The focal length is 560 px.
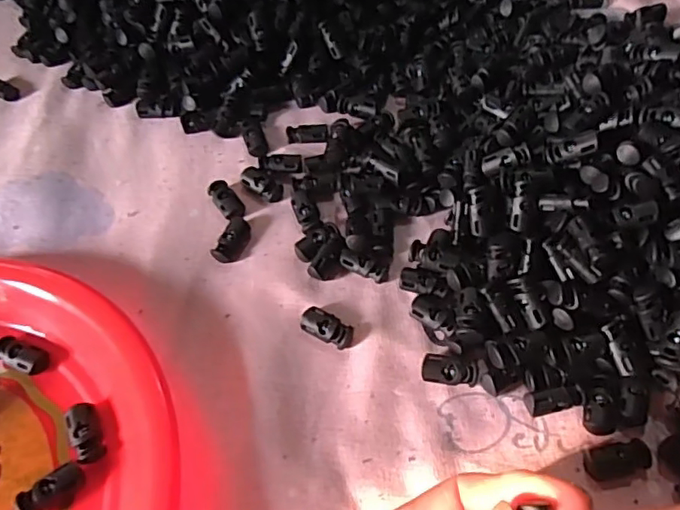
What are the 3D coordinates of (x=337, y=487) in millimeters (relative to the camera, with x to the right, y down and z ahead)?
(-1, 105, 255)

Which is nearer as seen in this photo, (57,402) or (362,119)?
(57,402)

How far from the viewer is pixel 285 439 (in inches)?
10.35

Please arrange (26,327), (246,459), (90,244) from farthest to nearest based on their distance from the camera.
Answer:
(90,244) → (26,327) → (246,459)

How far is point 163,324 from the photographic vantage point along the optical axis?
298mm

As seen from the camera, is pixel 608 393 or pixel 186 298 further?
pixel 186 298

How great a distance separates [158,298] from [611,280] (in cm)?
23.6

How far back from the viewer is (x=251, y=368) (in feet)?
0.93

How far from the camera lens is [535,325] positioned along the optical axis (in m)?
0.28

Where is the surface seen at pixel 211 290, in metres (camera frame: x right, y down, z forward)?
(-0.072, 0.020, 0.313)

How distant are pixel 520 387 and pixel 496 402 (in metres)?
0.01

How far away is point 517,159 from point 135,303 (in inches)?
8.80

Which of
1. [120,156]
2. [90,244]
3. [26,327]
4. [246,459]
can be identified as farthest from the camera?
[120,156]

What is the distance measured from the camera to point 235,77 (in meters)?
0.38

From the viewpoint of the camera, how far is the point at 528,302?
0.28m

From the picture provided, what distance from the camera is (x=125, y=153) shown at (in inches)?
14.53

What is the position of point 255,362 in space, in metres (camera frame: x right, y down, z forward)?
(-0.043, 0.055, 0.285)

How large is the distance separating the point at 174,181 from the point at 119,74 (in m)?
0.10

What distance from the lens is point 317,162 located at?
0.35m

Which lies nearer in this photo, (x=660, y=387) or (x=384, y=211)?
(x=660, y=387)

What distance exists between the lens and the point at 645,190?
277 mm

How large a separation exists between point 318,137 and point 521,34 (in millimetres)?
168

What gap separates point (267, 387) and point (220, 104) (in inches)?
7.60
